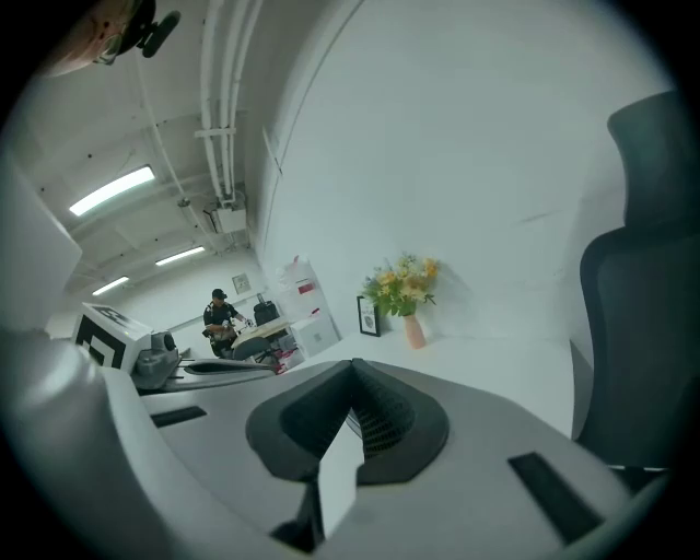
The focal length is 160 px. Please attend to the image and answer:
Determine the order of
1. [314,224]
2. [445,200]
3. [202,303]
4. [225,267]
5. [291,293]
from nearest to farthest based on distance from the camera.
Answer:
[445,200] < [314,224] < [291,293] < [202,303] < [225,267]

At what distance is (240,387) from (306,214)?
119.3 centimetres

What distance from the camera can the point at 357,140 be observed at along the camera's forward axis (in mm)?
553

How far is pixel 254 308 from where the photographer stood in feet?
10.682

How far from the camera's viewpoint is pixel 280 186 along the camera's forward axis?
1346mm

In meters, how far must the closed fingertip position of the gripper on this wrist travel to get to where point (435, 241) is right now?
0.480

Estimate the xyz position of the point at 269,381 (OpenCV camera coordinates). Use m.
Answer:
(-0.041, 0.053, 0.070)

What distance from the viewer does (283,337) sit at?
10.582ft

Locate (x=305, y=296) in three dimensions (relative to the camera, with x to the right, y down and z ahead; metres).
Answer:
(-0.357, 0.161, 1.292)

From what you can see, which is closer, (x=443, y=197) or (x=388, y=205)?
(x=443, y=197)

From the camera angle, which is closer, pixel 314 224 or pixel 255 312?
pixel 314 224

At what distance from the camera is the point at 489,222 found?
330 millimetres

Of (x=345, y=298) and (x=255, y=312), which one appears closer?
(x=345, y=298)

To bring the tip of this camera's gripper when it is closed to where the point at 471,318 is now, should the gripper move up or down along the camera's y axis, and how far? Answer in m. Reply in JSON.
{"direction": "down", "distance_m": 0.077}

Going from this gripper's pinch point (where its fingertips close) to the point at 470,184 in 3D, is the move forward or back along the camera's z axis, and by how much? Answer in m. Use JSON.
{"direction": "forward", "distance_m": 0.225}

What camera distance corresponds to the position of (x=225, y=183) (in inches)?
66.39

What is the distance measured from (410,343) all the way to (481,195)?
51.4cm

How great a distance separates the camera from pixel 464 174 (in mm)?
334

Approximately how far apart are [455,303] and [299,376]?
0.539 metres

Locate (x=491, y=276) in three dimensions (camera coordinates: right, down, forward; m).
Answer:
(0.377, -0.002, 0.362)

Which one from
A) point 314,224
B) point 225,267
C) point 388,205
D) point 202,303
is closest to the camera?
point 388,205

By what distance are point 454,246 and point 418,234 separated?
125mm

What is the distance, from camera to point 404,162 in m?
0.451

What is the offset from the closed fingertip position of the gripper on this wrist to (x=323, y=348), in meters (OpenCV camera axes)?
(-0.207, 0.513, 1.132)

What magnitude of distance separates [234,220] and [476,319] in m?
3.696

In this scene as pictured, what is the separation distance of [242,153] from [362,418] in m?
3.094

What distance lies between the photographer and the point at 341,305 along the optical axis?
112.0 cm
